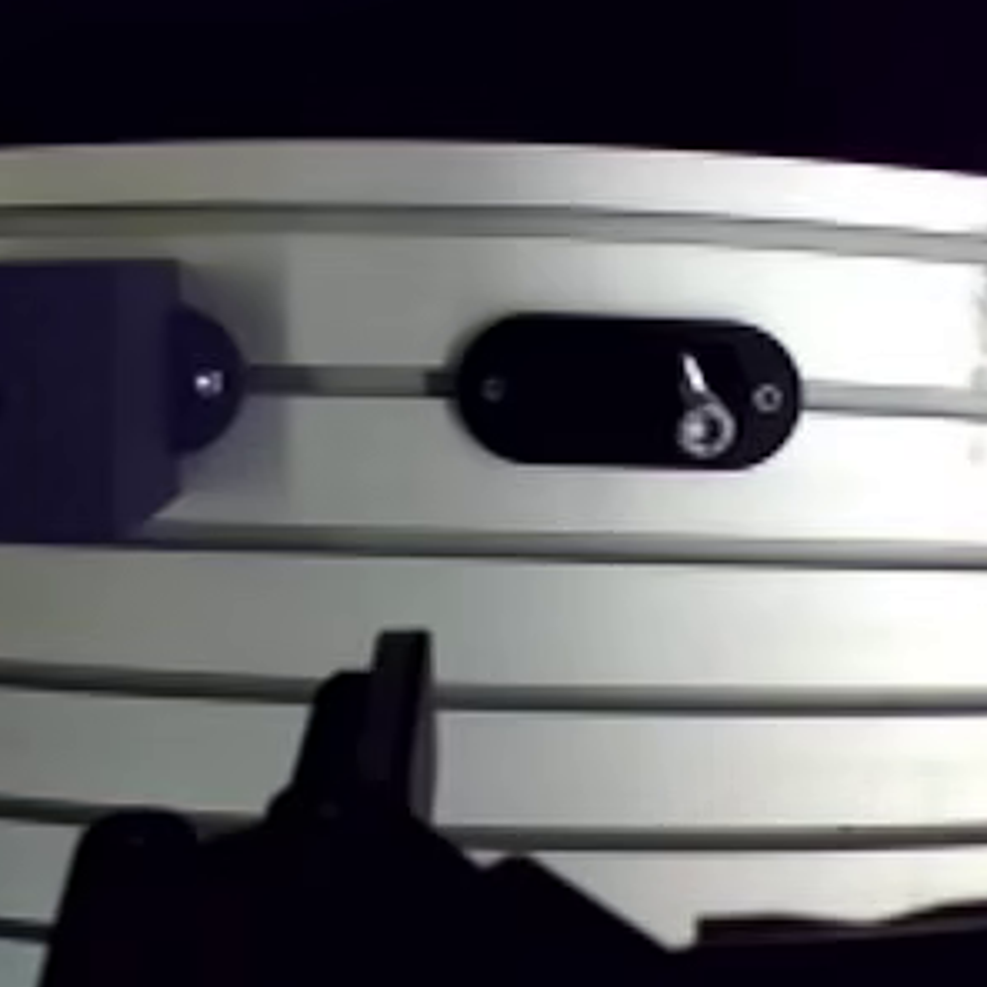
1. Sorting the image centre and the silver bolt at (701, 411) by x descending, which comes first, the centre or the object?
the object
2. If the blue block at (18, 395) is nudged a bit to the left in the camera view, does the horizontal gap between it and the silver bolt at (701, 411) shrink?
no
3. To move the blue block at (18, 395) away from the middle of the image, do I slide it left or right?
left
